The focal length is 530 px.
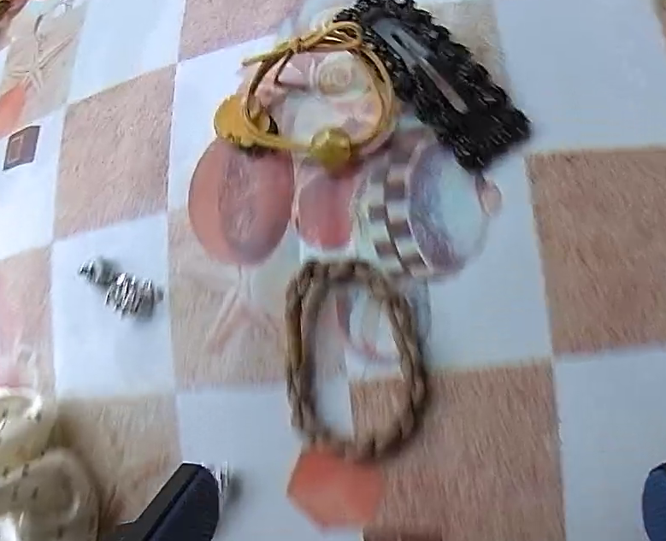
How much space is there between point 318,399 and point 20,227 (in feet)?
0.543

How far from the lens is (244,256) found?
180 mm

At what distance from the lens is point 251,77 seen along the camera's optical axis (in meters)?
0.192

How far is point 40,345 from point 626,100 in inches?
9.75

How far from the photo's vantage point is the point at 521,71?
164 millimetres

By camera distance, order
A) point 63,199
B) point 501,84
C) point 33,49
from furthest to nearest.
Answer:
point 33,49, point 63,199, point 501,84

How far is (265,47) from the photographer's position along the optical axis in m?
0.194

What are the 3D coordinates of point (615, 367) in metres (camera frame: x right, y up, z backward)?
(0.085, -0.029, -0.141)

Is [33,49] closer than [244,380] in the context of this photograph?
No

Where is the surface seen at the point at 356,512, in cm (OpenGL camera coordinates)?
(0.6, -7.7, -15.6)

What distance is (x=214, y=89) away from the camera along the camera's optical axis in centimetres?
19.6

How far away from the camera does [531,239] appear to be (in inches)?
6.08

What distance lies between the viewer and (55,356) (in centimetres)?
19.9

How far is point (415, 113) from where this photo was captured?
16.9cm

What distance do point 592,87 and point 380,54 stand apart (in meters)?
0.073

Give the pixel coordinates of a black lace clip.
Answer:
[443,73]

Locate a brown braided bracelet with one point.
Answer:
[356, 355]

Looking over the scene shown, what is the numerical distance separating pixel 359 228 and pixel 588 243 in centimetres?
7.3

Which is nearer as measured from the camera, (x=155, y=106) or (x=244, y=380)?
(x=244, y=380)
